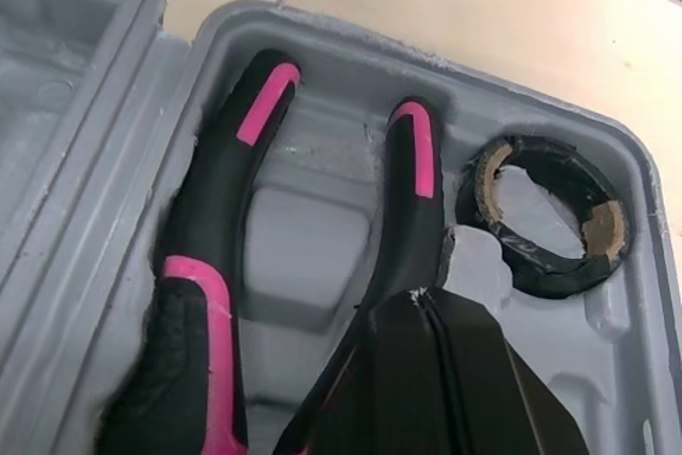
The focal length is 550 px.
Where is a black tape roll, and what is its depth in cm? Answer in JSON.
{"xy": [544, 274], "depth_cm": 12.7}
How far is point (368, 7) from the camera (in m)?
0.170
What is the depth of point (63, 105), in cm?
11.9
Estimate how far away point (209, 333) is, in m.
0.096
